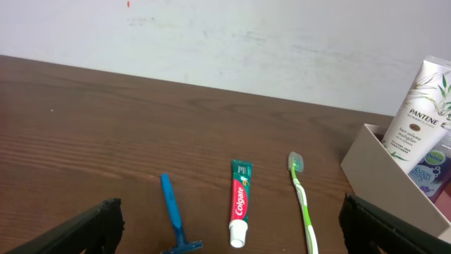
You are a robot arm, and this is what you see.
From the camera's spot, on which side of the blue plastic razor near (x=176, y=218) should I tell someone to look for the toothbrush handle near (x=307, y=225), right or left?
Right
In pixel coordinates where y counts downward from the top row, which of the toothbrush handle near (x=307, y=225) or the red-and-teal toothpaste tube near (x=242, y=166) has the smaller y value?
The red-and-teal toothpaste tube
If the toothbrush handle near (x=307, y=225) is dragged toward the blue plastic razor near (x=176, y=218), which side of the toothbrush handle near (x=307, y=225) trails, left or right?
Right
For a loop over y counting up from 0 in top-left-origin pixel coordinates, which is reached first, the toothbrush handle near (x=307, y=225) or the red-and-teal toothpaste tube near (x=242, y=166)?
The red-and-teal toothpaste tube
